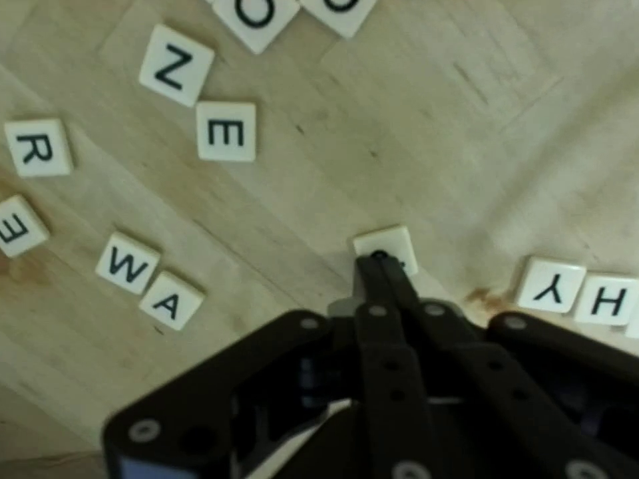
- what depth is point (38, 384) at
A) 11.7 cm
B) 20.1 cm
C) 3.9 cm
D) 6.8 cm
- B
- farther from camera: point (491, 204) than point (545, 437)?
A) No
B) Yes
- B
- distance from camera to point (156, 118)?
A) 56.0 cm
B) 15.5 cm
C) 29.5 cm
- B
